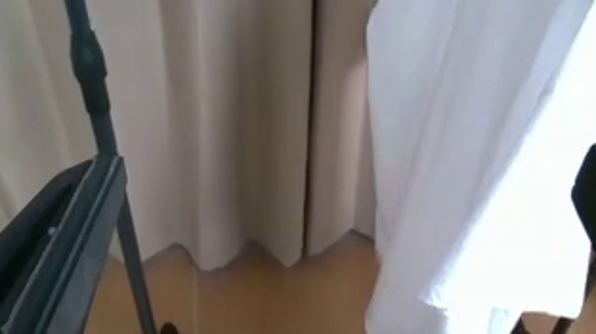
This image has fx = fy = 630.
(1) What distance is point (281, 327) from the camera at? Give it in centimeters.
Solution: 137.4 cm
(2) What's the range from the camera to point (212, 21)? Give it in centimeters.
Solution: 103.6 cm
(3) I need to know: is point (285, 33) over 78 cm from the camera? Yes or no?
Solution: Yes
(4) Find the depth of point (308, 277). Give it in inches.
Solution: 58.0 in
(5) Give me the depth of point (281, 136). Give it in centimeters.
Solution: 121.4 cm
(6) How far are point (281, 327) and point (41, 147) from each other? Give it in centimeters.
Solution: 62.6 cm
